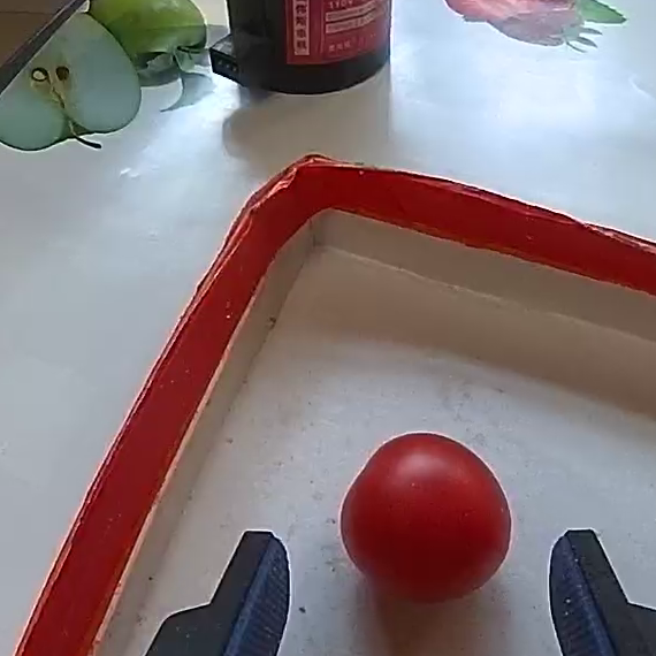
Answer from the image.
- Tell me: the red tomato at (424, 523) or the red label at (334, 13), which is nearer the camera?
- the red tomato
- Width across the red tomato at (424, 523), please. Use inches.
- 1.2 inches
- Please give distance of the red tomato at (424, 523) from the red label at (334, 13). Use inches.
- 6.3 inches
